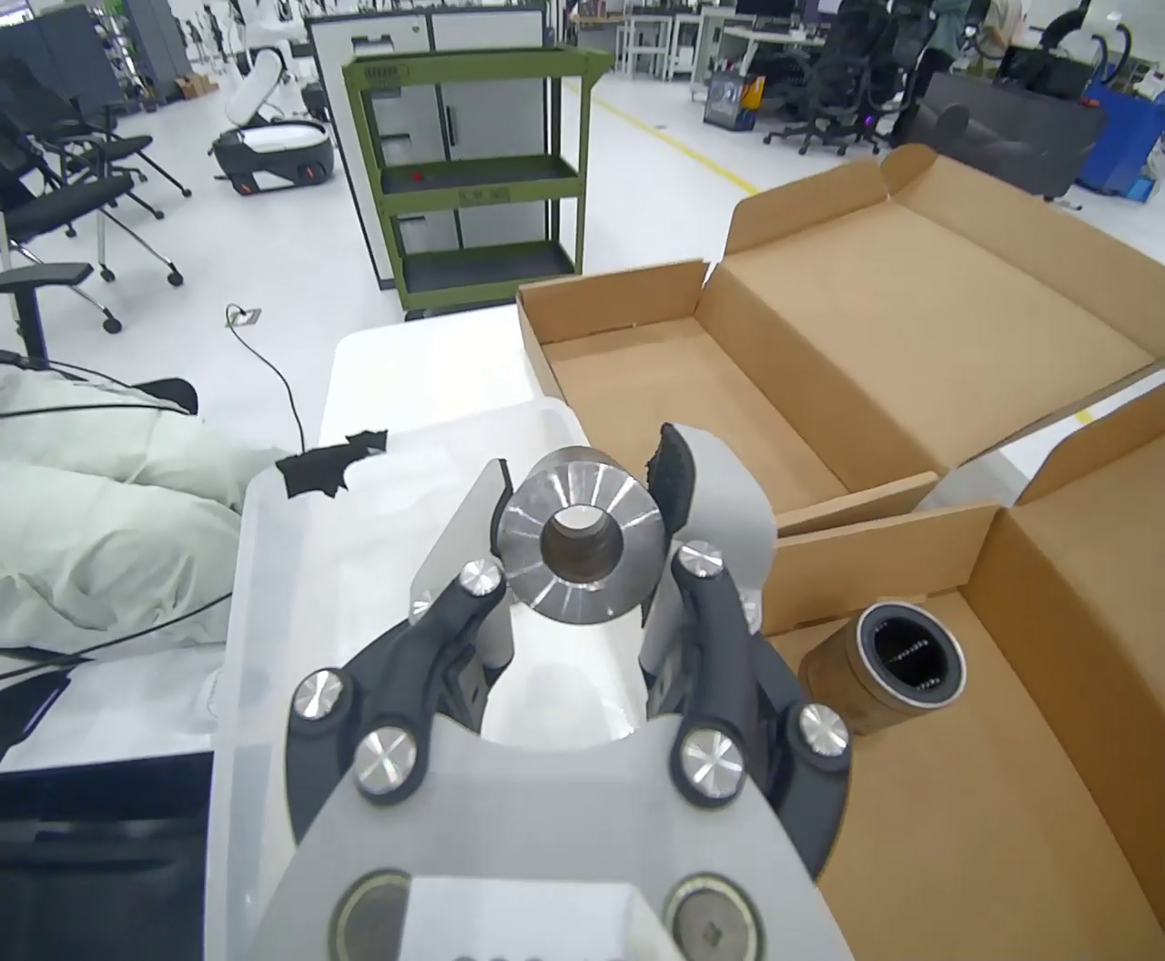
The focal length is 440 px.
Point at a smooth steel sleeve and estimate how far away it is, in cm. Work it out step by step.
Pixel: (572, 575)
Endpoints: (532, 607), (633, 478)
Size in pixels = √((633 - 532)² + (607 - 478)²) = 164 px
True size ≈ 3.9 cm
Depth = focal length · true size / size in pixels = 440 · 3.9 / 164 = 10.5 cm
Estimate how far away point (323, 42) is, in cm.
119.4
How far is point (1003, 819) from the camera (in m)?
0.196
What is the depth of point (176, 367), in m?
1.471
